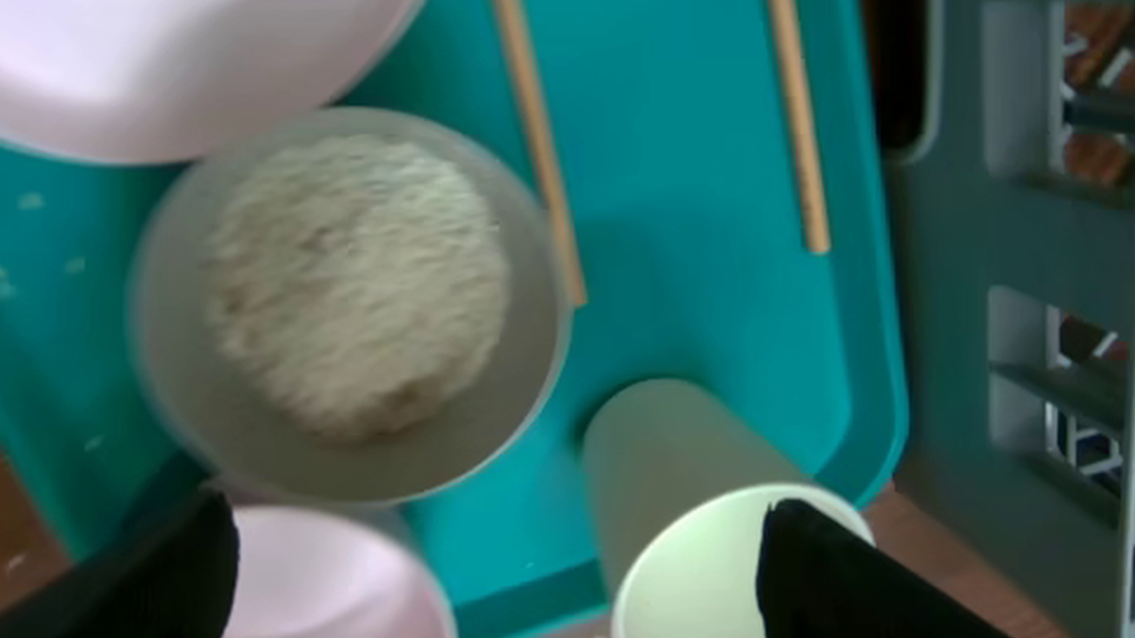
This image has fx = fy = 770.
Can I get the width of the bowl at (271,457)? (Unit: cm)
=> 13.2 centimeters
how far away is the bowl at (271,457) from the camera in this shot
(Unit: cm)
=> 24.5 centimeters
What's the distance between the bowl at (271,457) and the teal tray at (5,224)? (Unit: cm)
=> 11.2 centimeters
